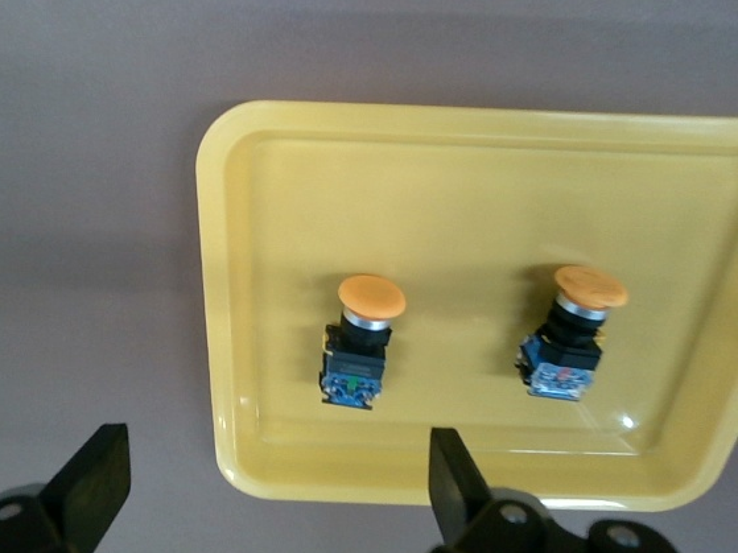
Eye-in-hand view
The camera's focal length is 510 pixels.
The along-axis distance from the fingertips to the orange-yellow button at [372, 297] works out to 130 millimeters.
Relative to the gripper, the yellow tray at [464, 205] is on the right.
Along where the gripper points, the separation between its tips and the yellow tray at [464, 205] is 136 millimeters.
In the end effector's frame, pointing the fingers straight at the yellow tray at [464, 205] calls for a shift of 95 millimeters right and 72 millimeters up.
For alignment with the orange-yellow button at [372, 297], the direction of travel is right.
